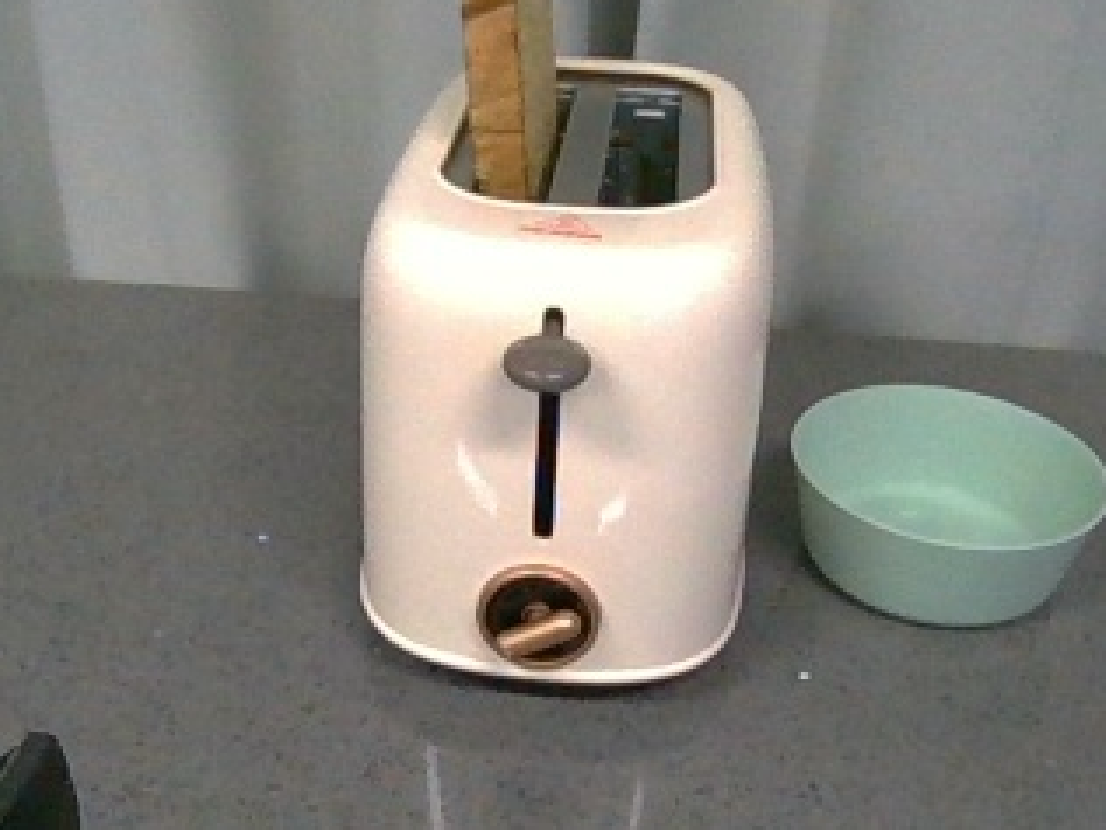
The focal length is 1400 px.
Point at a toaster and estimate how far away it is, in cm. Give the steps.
Position in the image: (561, 341)
Endpoints: (363, 353), (761, 386)
Apparent size = √((761 - 363)² + (386 - 353)²) = 399 px
Actual size ≈ 12.1 cm
Distance from the camera = focal length × actual size / apparent size = 1400 × 12.1 / 399 = 42.5 cm
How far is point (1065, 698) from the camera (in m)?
0.49
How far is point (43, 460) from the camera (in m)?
0.61
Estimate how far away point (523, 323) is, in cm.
39.6
